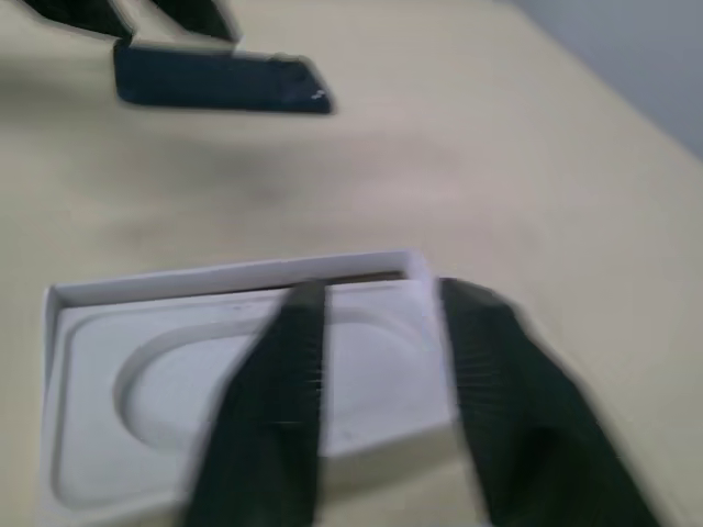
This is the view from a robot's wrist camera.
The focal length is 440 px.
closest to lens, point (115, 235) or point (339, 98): point (115, 235)
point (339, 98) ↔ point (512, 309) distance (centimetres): 32.7
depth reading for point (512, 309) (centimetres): 7.9
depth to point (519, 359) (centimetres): 6.8
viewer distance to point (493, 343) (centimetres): 7.2
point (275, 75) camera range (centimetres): 34.9
